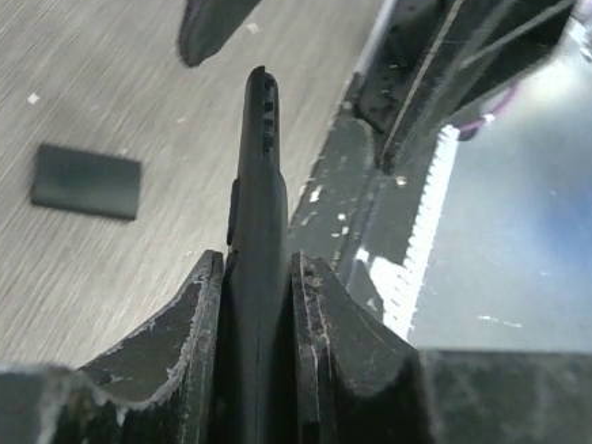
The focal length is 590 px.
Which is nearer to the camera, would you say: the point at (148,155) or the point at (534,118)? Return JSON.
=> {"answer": "point at (148,155)"}
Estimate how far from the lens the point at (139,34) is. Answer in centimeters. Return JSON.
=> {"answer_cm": 40.0}
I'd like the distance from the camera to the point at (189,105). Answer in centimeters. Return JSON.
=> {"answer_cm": 41.0}
